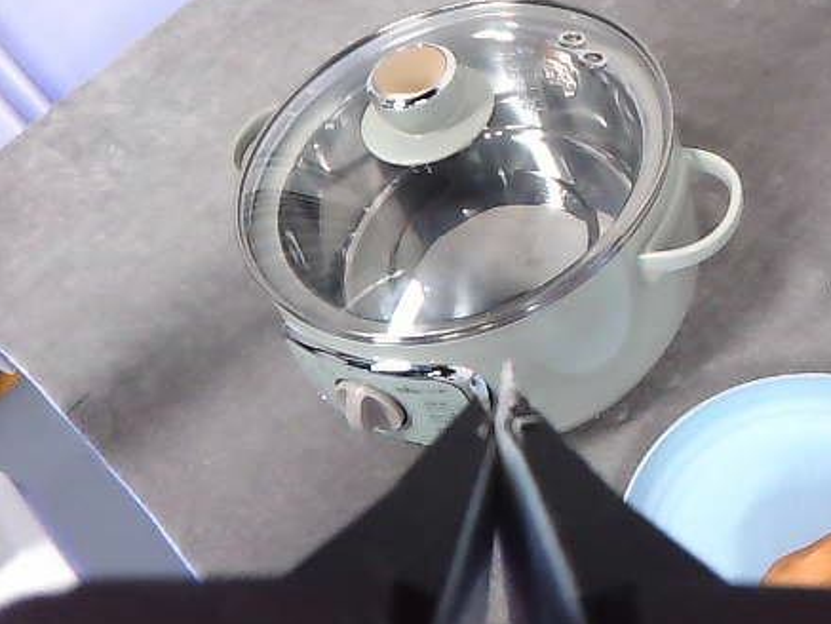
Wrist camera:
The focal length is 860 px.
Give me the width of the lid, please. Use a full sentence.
In reality, the lid is 23.5 centimeters wide.
